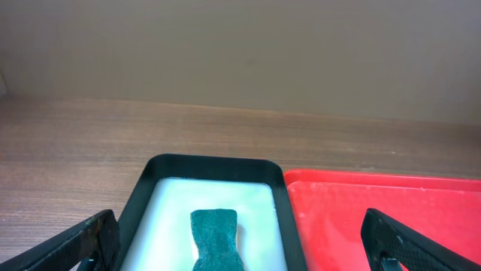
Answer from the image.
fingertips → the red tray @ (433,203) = 16.1 inches.
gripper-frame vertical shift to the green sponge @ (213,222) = Down by 5.2 inches.
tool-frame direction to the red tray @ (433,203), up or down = Down.
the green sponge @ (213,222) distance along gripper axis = 5.1 inches.
